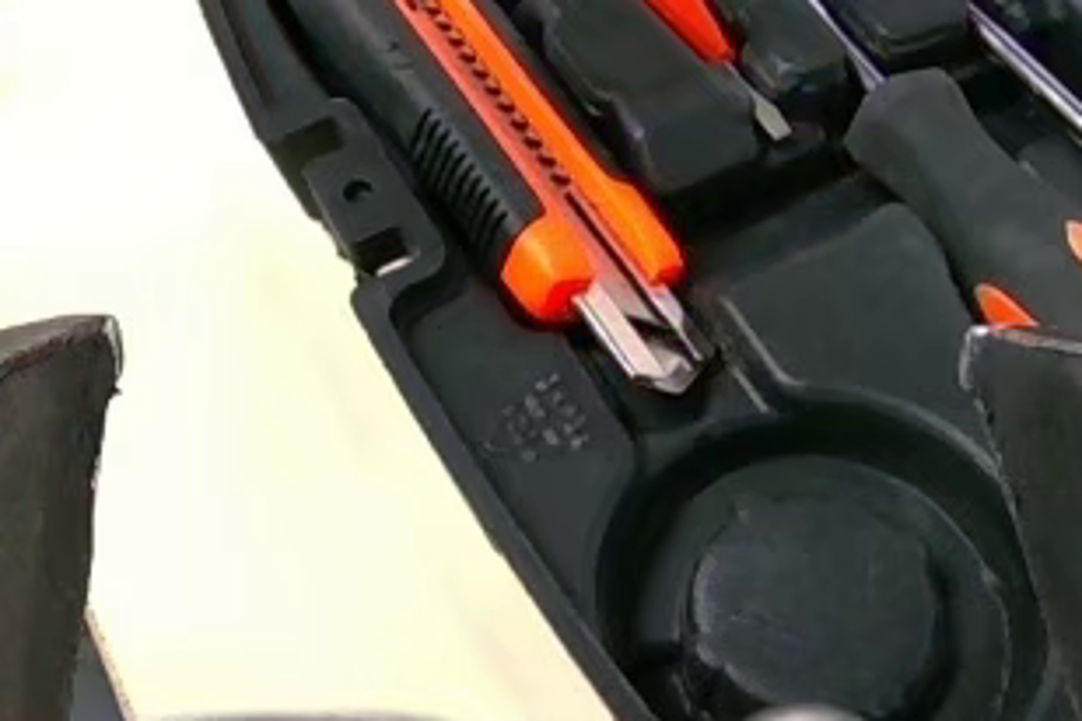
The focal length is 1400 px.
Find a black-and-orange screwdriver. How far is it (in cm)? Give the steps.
Pixel: (404, 29)
Endpoints: (410, 162), (528, 68)
Apparent size = sqrt((528 - 410)^2 + (162 - 68)^2) = 151 px
True size: about 2.6 cm
Distance from the camera = focal length * true size / apparent size = 1400 * 2.6 / 151 = 24.1 cm
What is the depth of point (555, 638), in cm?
19.9
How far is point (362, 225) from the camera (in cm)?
22.1
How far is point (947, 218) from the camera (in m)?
0.216
